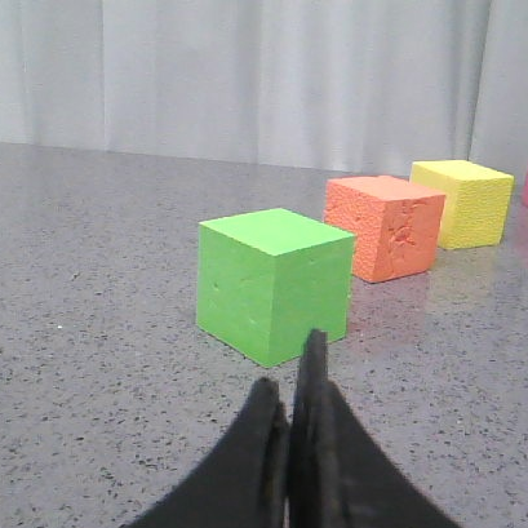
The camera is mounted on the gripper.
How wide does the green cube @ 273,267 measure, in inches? Maybe 3 inches.
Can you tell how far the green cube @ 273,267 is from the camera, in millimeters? Looks like 300 millimeters.
